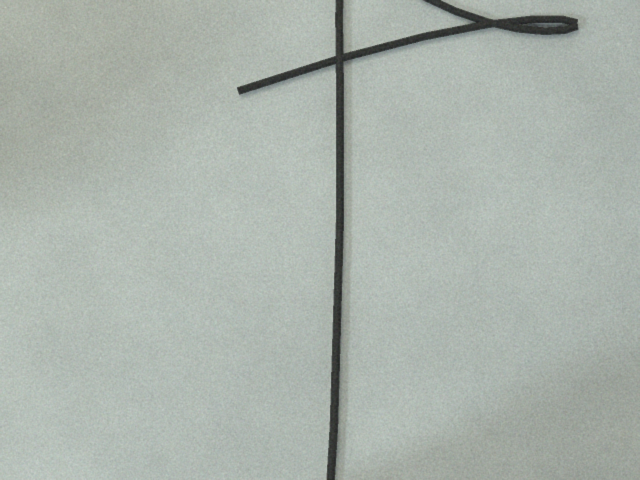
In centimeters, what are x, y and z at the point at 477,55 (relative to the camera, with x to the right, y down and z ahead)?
(6.1, -7.2, 52.6)

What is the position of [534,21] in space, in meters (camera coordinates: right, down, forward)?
(0.083, -0.085, 0.528)

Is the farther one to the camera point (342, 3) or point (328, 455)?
point (342, 3)

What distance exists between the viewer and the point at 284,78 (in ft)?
1.70

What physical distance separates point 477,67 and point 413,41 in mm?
27

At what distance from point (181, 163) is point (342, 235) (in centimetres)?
6.7

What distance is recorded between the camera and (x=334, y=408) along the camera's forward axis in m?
0.48

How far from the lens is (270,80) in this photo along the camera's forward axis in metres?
0.52

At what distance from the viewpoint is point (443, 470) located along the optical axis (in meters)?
0.48

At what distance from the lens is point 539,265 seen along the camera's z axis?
0.51 m

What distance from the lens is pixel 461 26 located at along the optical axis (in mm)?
526

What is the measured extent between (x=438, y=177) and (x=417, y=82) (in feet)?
0.13

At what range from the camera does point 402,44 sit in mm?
523

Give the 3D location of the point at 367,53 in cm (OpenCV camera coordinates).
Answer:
(1.8, -7.2, 52.2)

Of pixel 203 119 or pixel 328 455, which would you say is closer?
pixel 328 455

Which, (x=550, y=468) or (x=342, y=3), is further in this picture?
(x=342, y=3)

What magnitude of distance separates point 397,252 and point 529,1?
11.5 centimetres

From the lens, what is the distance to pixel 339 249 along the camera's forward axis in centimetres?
50.1

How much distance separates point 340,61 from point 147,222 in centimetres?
9.6

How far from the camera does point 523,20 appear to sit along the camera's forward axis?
0.53m

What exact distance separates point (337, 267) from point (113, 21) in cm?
13.0
